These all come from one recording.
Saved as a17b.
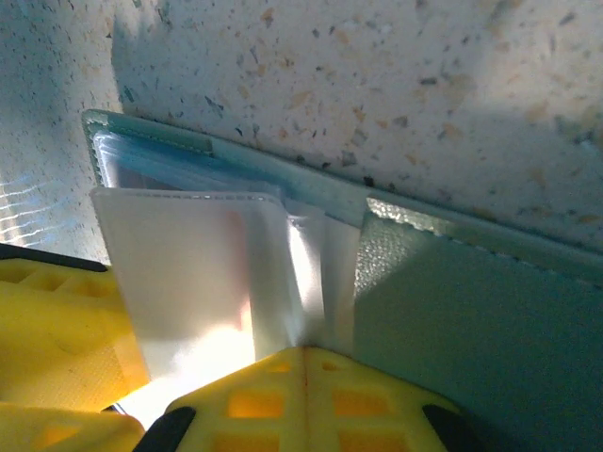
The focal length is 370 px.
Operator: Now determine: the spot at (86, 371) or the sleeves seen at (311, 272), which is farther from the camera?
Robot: The spot at (86, 371).
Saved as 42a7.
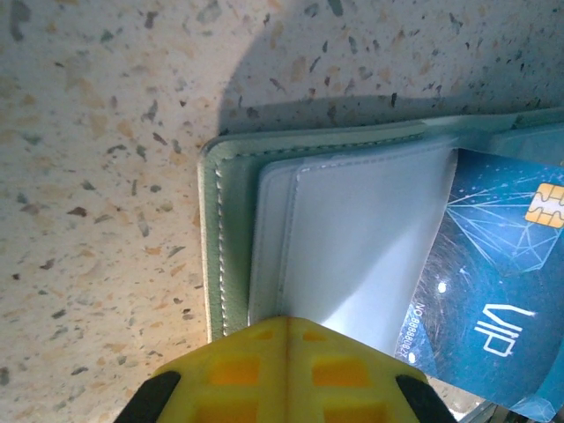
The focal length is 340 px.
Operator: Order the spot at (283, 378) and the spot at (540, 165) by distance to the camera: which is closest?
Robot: The spot at (283, 378).
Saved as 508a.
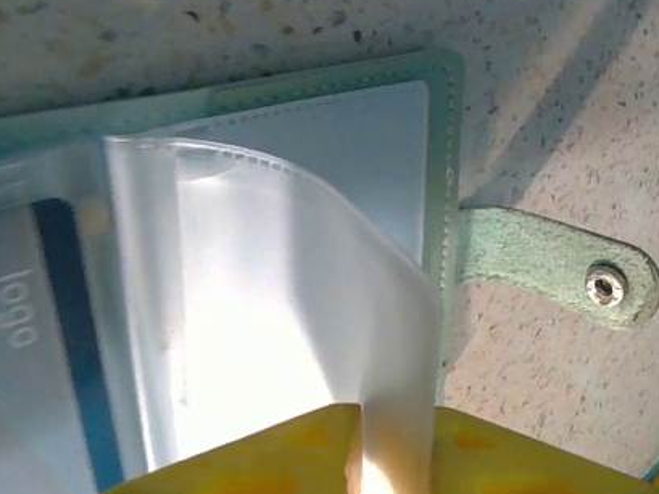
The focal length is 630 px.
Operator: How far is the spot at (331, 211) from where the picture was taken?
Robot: 10.8 centimeters.
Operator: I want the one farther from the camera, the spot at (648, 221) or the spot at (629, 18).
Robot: The spot at (648, 221).
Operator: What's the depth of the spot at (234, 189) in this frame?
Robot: 10.4 centimeters.
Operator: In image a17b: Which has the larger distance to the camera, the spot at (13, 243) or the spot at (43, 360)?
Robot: The spot at (13, 243).
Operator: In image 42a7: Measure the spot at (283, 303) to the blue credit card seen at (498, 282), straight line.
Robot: 6.6 centimeters.
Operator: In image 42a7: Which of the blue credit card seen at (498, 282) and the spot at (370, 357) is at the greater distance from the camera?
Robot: The blue credit card seen at (498, 282).
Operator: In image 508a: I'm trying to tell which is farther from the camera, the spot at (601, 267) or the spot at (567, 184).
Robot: The spot at (567, 184).
